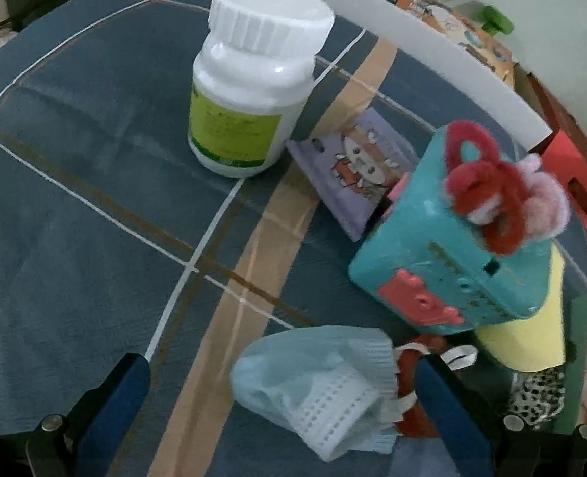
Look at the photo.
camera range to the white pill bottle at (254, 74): 4 inches
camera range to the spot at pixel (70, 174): 6 inches
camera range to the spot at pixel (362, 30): 12 inches
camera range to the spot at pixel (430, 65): 14 inches
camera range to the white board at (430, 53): 14 inches
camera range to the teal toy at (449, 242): 4 inches
